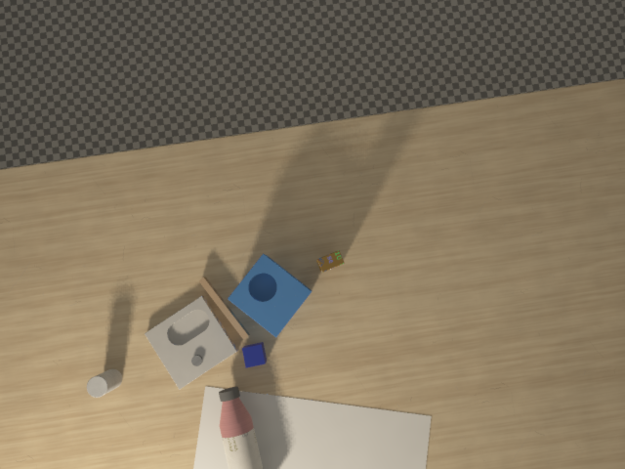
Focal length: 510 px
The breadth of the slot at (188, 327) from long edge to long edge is 0.036 m.
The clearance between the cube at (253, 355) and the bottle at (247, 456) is 0.031 m.
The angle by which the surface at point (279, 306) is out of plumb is 90 deg.
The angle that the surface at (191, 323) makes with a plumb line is 90 deg.
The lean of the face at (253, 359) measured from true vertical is 90 deg.
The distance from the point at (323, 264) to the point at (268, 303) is 0.097 m.
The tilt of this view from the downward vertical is 5 deg.
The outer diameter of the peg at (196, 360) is 0.016 m.
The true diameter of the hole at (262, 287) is 0.041 m.
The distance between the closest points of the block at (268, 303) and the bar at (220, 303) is 0.018 m.
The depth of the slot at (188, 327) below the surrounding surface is 0.009 m.
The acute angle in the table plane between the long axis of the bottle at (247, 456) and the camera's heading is 15 deg.
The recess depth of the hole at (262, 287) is 0.018 m.
